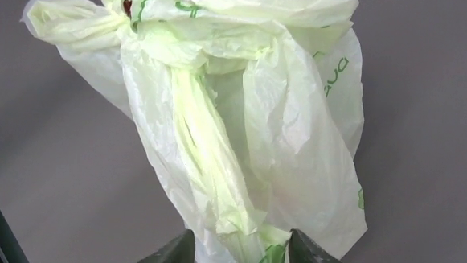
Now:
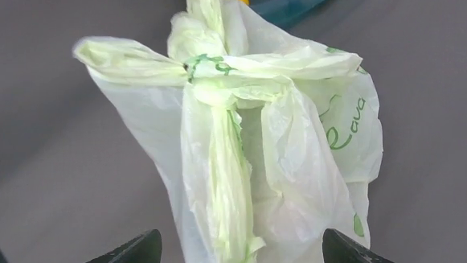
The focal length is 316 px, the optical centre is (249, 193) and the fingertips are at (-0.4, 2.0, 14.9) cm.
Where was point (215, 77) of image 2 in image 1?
[174, 21]
